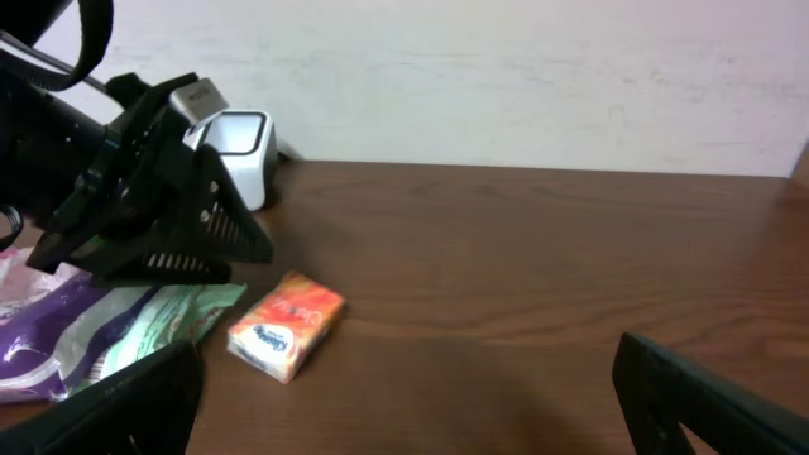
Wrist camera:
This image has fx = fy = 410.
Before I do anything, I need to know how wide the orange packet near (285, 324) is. 7.7 centimetres
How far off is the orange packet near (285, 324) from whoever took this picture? 29.2 centimetres
